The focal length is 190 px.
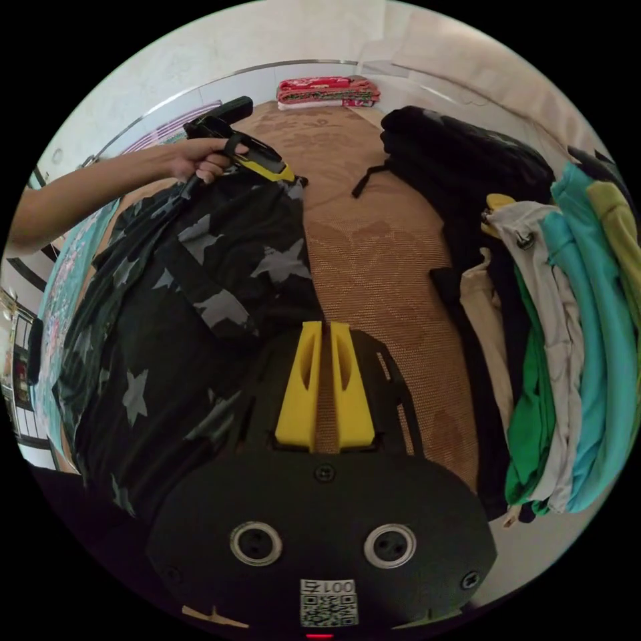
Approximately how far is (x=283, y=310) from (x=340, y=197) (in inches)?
10.01

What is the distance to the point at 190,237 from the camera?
0.811ft

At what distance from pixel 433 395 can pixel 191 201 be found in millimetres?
596

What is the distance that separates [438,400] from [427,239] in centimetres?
25.4

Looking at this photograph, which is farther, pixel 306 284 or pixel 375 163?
pixel 375 163

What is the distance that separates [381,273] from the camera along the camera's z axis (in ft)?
0.833

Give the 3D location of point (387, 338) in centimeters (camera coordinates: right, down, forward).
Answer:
(8.0, 1.3, 22.4)

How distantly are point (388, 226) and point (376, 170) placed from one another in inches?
8.14

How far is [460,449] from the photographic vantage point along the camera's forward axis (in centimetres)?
17.4

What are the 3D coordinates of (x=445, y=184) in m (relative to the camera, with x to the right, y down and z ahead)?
(0.234, -0.272, 0.249)

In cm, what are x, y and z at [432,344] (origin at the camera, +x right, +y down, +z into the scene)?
(14.3, 2.2, 22.1)

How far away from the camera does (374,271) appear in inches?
10.03

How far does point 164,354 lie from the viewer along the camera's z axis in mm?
217

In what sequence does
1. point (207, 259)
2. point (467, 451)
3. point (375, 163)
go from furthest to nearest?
point (375, 163)
point (207, 259)
point (467, 451)

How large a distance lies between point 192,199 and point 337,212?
0.346m

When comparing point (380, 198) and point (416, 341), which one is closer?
point (416, 341)

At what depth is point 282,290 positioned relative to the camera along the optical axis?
0.245m

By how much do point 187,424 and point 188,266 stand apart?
0.774ft

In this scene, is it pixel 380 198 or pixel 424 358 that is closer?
pixel 424 358

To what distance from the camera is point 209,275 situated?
0.246m

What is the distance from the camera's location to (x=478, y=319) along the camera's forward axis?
0.208 metres

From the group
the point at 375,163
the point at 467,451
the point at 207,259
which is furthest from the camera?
the point at 375,163

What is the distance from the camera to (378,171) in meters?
0.343
